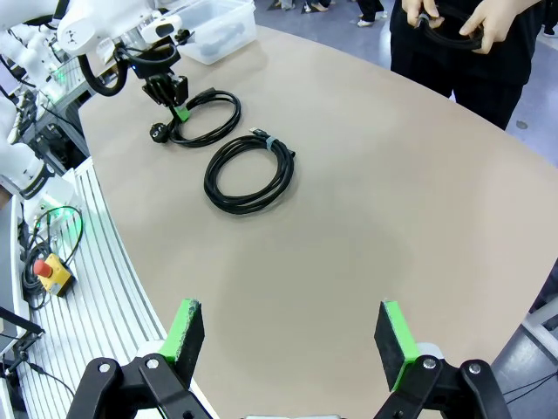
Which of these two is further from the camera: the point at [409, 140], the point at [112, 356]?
the point at [112, 356]
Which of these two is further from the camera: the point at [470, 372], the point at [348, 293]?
the point at [348, 293]
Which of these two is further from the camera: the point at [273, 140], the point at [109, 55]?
the point at [109, 55]
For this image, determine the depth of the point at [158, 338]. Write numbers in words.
fifty-four centimetres
